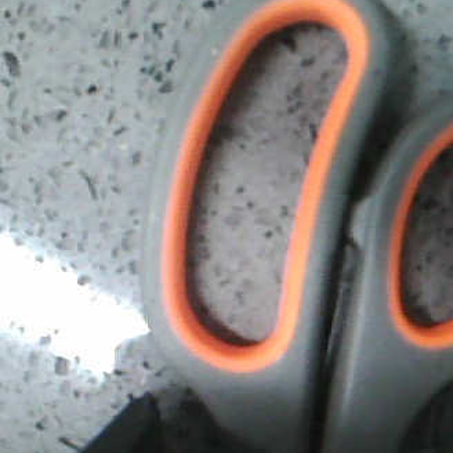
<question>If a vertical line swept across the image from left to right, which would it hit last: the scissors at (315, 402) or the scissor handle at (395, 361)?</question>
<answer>the scissor handle</answer>
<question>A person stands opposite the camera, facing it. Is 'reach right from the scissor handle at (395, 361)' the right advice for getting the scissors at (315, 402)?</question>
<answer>yes</answer>
